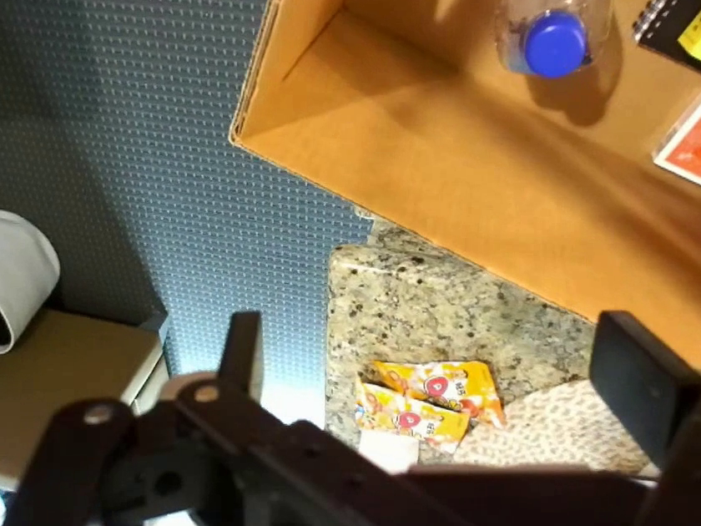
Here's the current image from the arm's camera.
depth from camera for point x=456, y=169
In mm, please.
381
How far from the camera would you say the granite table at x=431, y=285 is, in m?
0.502
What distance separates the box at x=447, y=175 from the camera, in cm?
37.0
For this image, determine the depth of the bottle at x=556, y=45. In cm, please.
33.0
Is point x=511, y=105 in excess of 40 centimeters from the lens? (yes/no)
Yes.
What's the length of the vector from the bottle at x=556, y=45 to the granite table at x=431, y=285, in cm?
22.1
